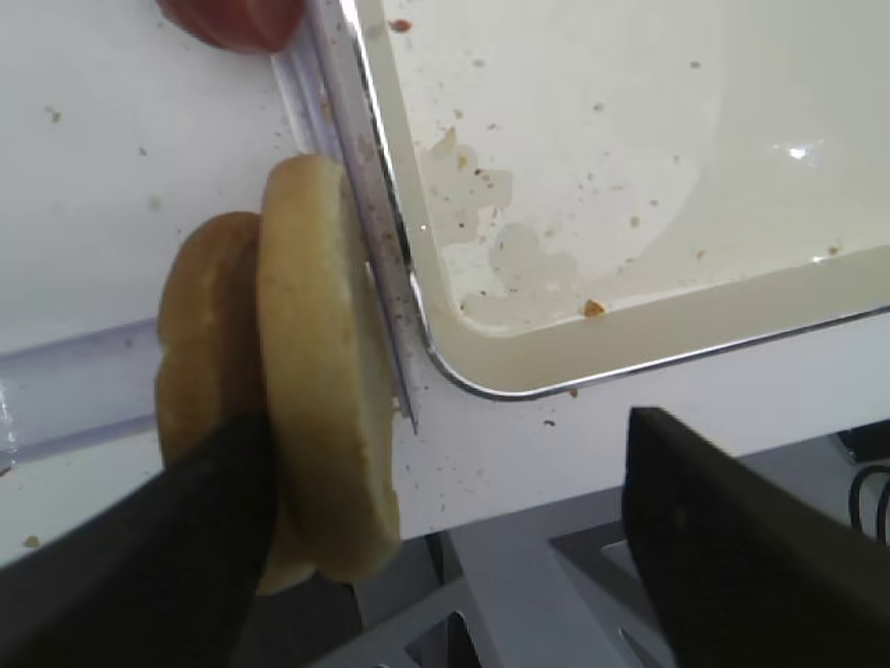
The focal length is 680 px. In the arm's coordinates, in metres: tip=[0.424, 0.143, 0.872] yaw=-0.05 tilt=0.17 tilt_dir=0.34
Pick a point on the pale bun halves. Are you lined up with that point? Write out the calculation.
Pale bun halves: pixel (287, 433)
Where the gripper would land: (397, 301)
Offset right in the picture ≈ -0.028 m
Offset up in the picture ≈ 0.006 m (measured parallel to the ground, though from here the point appears below the landing spot)
Picture right, in the arm's axes = (cos(yaw), sin(yaw)) = (cos(-0.05), sin(-0.05)) = (0.999, -0.050)
Picture up, in the arm's axes = (-sin(yaw), cos(yaw)) = (0.050, 0.999)
Move = offset right × picture right + offset up × picture up = -0.028 × (0.999, -0.050) + 0.006 × (0.050, 0.999) = (-0.028, 0.007) m
New position = tip + move = (0.424, 0.143) + (-0.028, 0.007) = (0.396, 0.150) m
Distance to move = √((-0.028)² + 0.007²) = 0.029 m
Lined up (within 0.02 m)? 0.029 ≥ 0.02, so no
